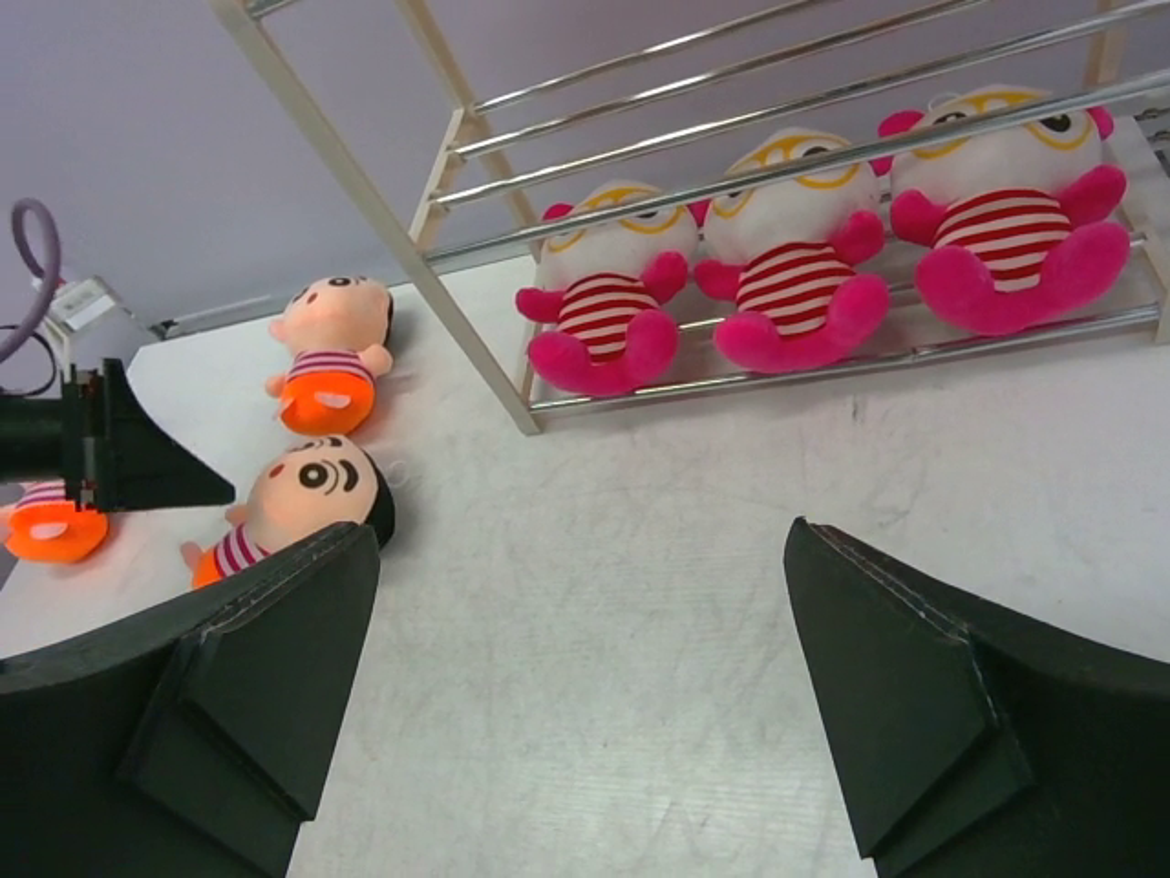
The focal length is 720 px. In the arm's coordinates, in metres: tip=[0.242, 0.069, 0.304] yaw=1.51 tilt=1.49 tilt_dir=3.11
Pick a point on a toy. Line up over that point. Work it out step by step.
Toy: at (1010, 205)
Going straight down, the gripper lands at: (797, 782)
Error right in the image ≈ 0.191 m
Error up in the image ≈ 0.295 m
Image right, in the arm's axes = (cos(yaw), sin(yaw)) = (cos(1.51), sin(1.51)) = (0.061, 0.998)
Image up, in the arm's axes = (-sin(yaw), cos(yaw)) = (-0.998, 0.061)
Move = error right * image right + error up * image up = 0.191 * (0.061, 0.998) + 0.295 * (-0.998, 0.061) = (-0.283, 0.209) m
New position = tip + move = (0.242, 0.069) + (-0.283, 0.209) = (-0.041, 0.278) m
Distance to move = sqrt((-0.283)^2 + 0.209^2) = 0.352 m
Already lined up (within 0.02 m)? 0.352 >= 0.02, so no
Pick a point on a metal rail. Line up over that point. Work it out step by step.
Metal rail: at (1090, 26)
Going straight down, the gripper lands at: (797, 782)
Error right in the image ≈ 0.227 m
Error up in the image ≈ 0.308 m
Image right, in the arm's axes = (cos(yaw), sin(yaw)) = (cos(1.51), sin(1.51)) = (0.061, 0.998)
Image up, in the arm's axes = (-sin(yaw), cos(yaw)) = (-0.998, 0.061)
Move = error right * image right + error up * image up = 0.227 * (0.061, 0.998) + 0.308 * (-0.998, 0.061) = (-0.294, 0.245) m
New position = tip + move = (0.242, 0.069) + (-0.294, 0.245) = (-0.052, 0.314) m
Distance to move = sqrt((-0.294)^2 + 0.245^2) = 0.383 m
Already lined up (within 0.02 m)? 0.383 >= 0.02, so no
